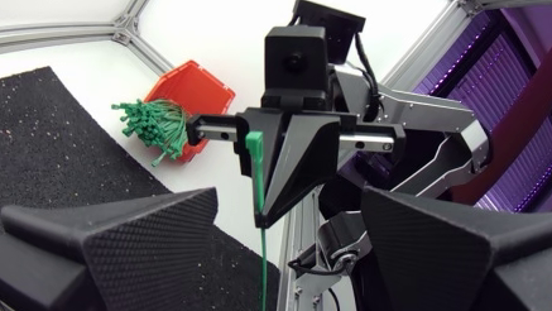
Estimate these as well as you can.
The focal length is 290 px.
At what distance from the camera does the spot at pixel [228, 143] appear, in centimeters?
approx. 76 cm
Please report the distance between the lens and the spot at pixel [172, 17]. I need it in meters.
approx. 0.72 m
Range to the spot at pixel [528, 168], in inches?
approx. 99 in
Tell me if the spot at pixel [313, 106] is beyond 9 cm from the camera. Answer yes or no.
yes
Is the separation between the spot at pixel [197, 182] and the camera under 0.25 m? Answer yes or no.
no
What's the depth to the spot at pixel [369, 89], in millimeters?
approx. 275 mm
